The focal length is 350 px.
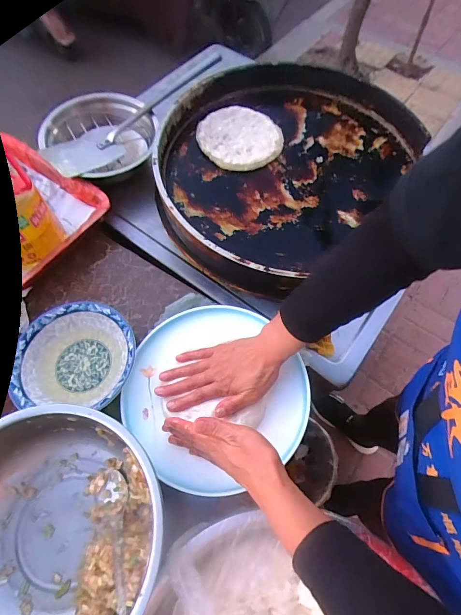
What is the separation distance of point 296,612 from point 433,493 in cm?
22.0

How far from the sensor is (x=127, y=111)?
760 millimetres

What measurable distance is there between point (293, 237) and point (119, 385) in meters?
0.40

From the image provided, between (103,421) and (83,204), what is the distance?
1.521ft

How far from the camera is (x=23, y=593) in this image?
0.41 meters

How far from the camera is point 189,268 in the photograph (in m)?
0.64

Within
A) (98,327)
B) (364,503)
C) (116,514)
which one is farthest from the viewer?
(364,503)

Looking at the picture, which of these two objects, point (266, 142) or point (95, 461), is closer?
point (95, 461)

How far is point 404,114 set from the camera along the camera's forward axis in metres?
0.77

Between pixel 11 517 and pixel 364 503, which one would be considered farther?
pixel 364 503

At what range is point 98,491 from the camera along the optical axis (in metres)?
0.45

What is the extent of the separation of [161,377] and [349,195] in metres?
0.51

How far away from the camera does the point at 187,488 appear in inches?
16.75

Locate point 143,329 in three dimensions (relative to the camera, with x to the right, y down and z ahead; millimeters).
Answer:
(-142, 35, 566)

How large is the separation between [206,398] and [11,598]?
0.32m

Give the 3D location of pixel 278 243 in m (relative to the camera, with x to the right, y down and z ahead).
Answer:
(0.088, -0.117, 0.632)

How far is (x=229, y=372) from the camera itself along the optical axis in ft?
1.56

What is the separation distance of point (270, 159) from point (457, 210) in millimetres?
529

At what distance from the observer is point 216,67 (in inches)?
31.26

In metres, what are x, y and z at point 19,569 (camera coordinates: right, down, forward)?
(-0.256, 0.319, 0.420)

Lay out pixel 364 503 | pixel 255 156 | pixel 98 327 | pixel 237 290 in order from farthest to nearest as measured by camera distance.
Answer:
pixel 364 503
pixel 255 156
pixel 237 290
pixel 98 327

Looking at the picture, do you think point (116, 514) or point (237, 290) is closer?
point (116, 514)

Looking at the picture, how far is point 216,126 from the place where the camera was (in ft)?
2.44
